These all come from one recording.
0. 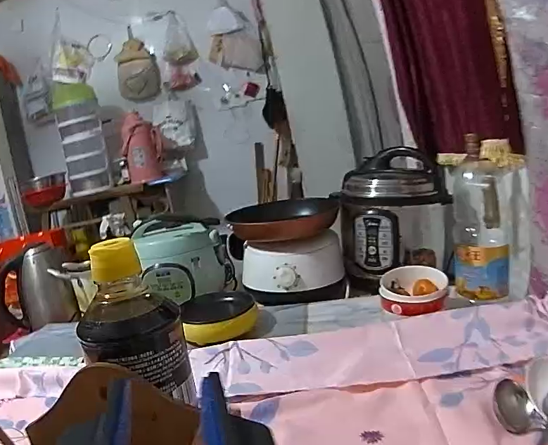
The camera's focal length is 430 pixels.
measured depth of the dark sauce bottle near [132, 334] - 0.26 m
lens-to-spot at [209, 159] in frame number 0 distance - 2.47 m
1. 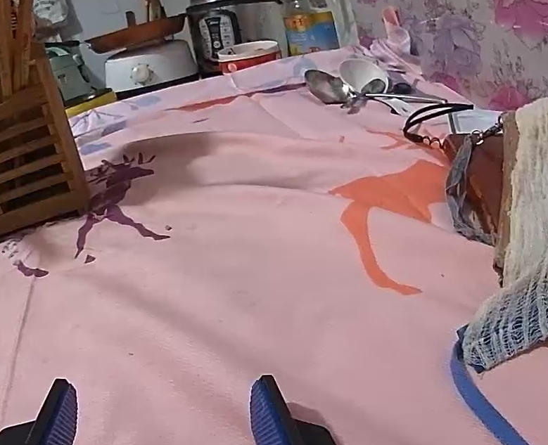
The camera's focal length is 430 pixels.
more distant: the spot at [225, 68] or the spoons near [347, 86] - The spot at [225, 68]
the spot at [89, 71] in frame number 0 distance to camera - 2.34 m
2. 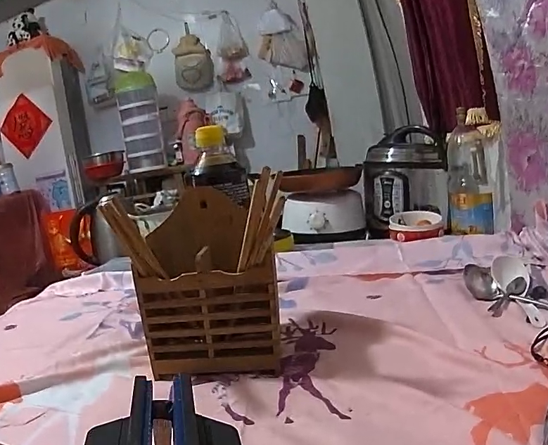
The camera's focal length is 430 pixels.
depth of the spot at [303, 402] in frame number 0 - 0.49 m
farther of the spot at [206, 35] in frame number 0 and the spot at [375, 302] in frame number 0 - The spot at [206, 35] in frame number 0
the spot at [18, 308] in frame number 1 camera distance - 0.22 m
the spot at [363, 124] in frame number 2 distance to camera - 2.45 m
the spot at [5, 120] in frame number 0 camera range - 2.19 m
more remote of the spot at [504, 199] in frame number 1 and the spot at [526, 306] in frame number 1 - The spot at [504, 199] in frame number 1
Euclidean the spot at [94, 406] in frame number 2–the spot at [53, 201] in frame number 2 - 2.47 m
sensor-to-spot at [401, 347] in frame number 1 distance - 0.16 m
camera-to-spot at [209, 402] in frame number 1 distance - 0.15 m
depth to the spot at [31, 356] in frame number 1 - 0.18 m
